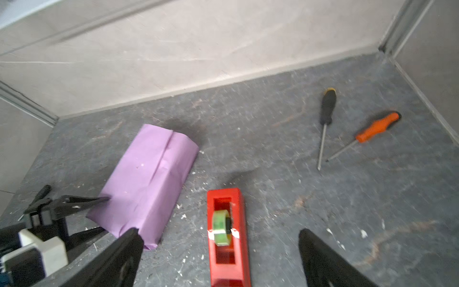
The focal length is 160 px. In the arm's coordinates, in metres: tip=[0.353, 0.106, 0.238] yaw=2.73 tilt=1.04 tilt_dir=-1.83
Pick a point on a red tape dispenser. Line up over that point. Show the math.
Red tape dispenser: pixel (228, 248)
Going straight down, the gripper lands at: (250, 244)
Error right in the picture ≈ -0.031 m
Error up in the picture ≈ -0.006 m
Picture right, in the arm's axes = (cos(yaw), sin(yaw)) = (cos(2.73), sin(2.73)) = (-0.916, 0.400)
Picture up, in the arm's axes = (-sin(yaw), cos(yaw)) = (-0.400, -0.916)
Move = error right × picture right + error up × picture up = -0.031 × (-0.916, 0.400) + (-0.006) × (-0.400, -0.916) = (0.031, -0.007) m
Goal = tip + move = (0.353, 0.106) + (0.031, -0.007) = (0.384, 0.099) m
Distance to move = √(0.031² + (-0.007)²) = 0.032 m
Lined up before the move (within 0.02 m)? 0.032 ≥ 0.02, so no
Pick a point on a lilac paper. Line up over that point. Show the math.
Lilac paper: pixel (142, 187)
Going straight down, the gripper lands at: (250, 244)
Error right in the picture ≈ -0.191 m
Error up in the picture ≈ 0.089 m
Picture right, in the arm's axes = (cos(yaw), sin(yaw)) = (cos(2.73), sin(2.73)) = (-0.916, 0.400)
Picture up, in the arm's axes = (-sin(yaw), cos(yaw)) = (-0.400, -0.916)
Move = error right × picture right + error up × picture up = -0.191 × (-0.916, 0.400) + 0.089 × (-0.400, -0.916) = (0.139, -0.158) m
Goal = tip + move = (0.353, 0.106) + (0.139, -0.158) = (0.492, -0.052) m
Distance to move = √(0.139² + (-0.158)²) = 0.210 m
Lined up before the move (within 0.02 m)? 0.210 ≥ 0.02, so no
